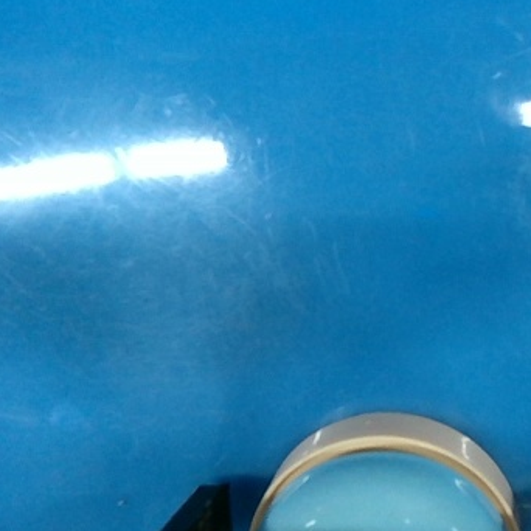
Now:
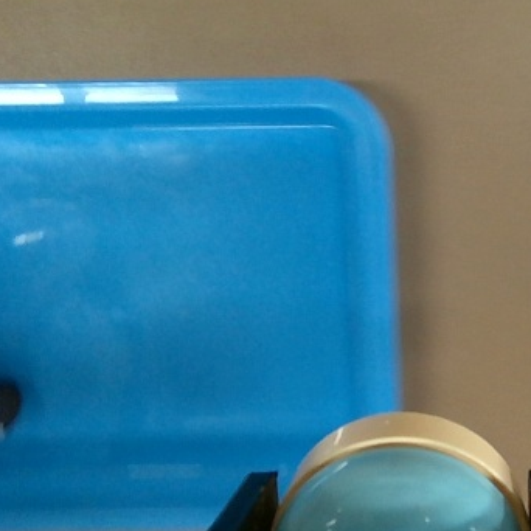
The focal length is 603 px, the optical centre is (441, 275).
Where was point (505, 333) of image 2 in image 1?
out of view
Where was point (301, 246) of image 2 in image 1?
[523, 226]
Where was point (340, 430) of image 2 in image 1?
moved
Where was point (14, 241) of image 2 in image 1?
out of view
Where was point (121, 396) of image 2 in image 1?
out of view
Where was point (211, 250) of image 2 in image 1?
[298, 248]
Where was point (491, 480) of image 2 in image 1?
moved
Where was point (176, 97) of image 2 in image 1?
out of view
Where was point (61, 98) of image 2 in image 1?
out of view
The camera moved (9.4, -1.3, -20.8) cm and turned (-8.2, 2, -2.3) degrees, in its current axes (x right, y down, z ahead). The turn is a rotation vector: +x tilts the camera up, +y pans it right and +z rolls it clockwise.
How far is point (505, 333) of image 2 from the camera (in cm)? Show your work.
In image 1: out of view, so can't triangulate
Depth ~ 36.4 cm
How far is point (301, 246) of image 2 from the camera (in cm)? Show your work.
In image 1: (523, 226)
Lens distortion: small
Without the rotation = (523, 226) rotated by (8.2, -2, 2.3) degrees = (507, 141)
Disparity in x = 507 - 301 = 206 px
Pixels from centre = 507 - 441 = 66 px
Depth = (focal length * move right - pixels from centre * move ahead) / disparity = (603 * 9.4 - 66 * (-20.8)) / 206 = (5668.2 - (-1372.8)) / 206 = 7041 / 206 = 34.2 cm
